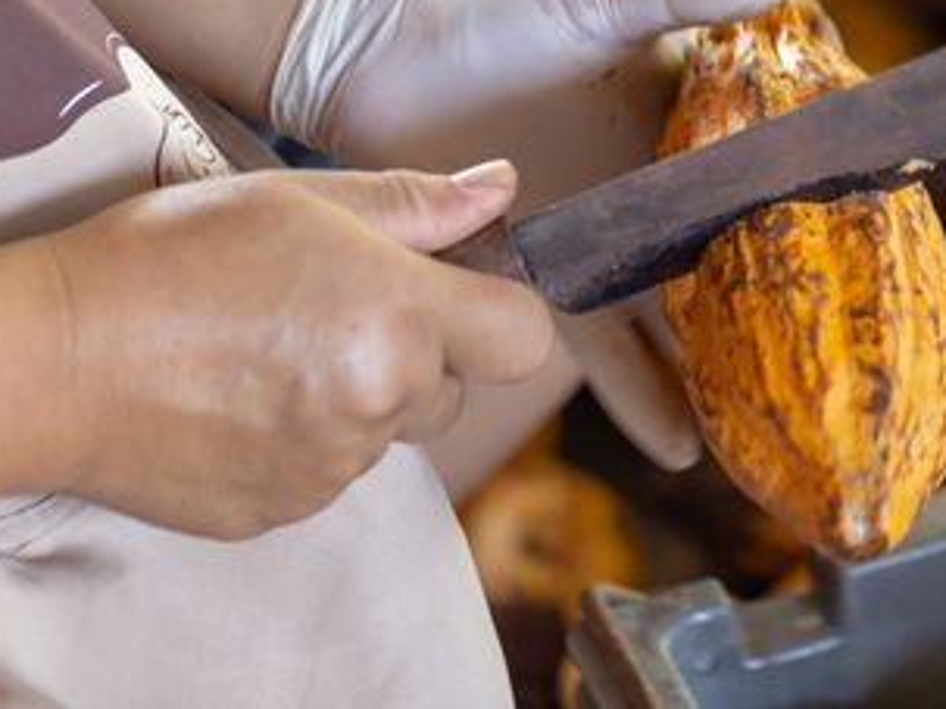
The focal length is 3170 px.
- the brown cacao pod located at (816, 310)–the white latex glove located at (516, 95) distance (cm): 17.9
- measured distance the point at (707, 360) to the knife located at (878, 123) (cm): 7.8
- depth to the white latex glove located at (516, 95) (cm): 95.8
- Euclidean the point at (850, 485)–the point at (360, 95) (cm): 25.1
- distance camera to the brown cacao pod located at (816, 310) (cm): 81.5
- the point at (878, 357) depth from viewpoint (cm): 80.6
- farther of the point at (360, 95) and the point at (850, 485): point at (360, 95)
